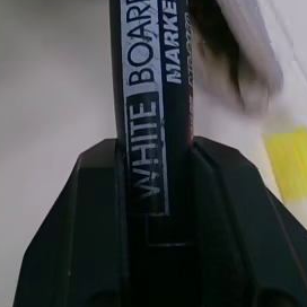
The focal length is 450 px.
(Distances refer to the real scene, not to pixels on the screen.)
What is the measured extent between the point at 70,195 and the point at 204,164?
0.97 inches

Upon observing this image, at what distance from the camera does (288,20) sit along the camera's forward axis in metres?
0.28

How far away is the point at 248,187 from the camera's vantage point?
7.5cm

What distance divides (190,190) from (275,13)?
0.22m

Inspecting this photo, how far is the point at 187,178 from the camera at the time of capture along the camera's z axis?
0.286 ft

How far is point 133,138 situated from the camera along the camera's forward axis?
88 mm

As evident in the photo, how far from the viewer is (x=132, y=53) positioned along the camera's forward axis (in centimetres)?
8.9

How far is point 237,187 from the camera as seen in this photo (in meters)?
0.07

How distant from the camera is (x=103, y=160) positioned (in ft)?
0.27

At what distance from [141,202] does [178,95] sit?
0.88 inches

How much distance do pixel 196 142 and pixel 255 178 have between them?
17 mm

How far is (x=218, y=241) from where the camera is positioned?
7.2cm

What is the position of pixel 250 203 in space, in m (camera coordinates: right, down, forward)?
(0.015, 0.008, 0.071)

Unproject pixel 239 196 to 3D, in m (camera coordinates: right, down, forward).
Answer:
(0.013, 0.007, 0.073)
